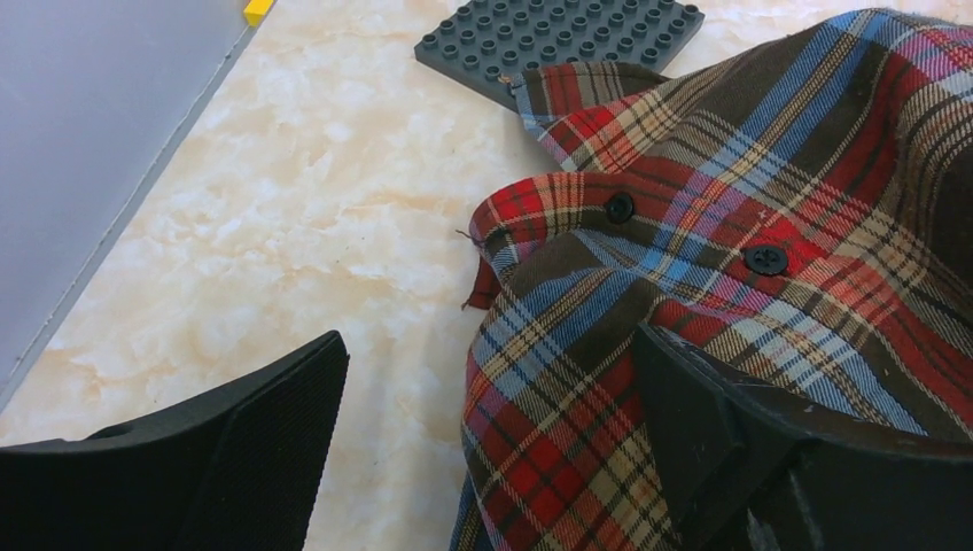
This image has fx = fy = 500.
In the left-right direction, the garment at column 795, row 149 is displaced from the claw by 4.2 inches to the right.
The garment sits 6.8 inches from the camera.
